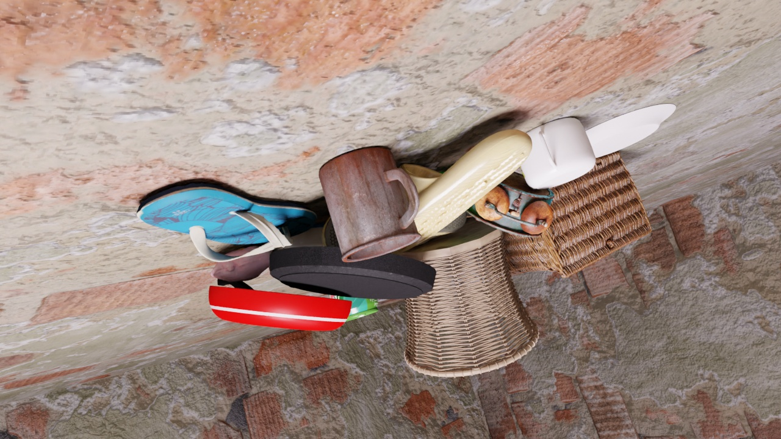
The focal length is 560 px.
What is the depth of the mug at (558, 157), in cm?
73.6
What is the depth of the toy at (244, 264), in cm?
85.4
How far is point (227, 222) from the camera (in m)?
0.630
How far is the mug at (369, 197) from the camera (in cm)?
60.9
